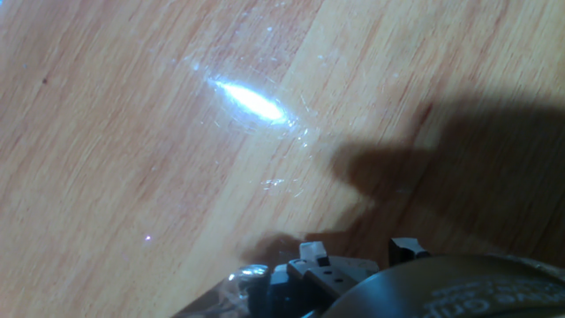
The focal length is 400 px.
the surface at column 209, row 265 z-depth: 9.6 inches
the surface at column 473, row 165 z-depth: 9.2 inches
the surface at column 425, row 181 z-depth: 9.3 inches
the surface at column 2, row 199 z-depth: 9.5 inches
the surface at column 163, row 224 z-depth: 9.5 inches
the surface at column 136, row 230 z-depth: 9.5 inches
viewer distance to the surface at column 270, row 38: 9.1 inches
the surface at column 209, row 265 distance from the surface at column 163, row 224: 1.5 inches
